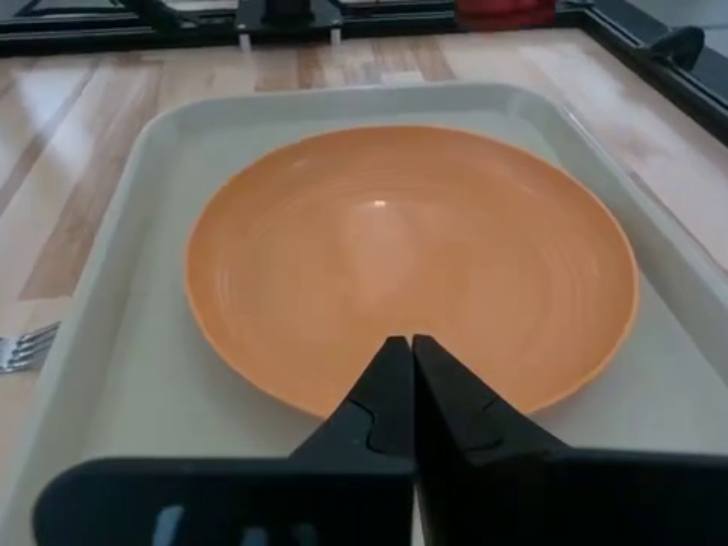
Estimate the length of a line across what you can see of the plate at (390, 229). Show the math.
Actual size ≈ 24.3 cm
Edge pixels: (185, 275), (634, 265)
Apparent size = sqrt((634 - 185)^2 + (275 - 265)^2) = 449 px
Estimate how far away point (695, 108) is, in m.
0.442
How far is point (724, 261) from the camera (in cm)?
31.7
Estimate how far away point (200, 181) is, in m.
0.391
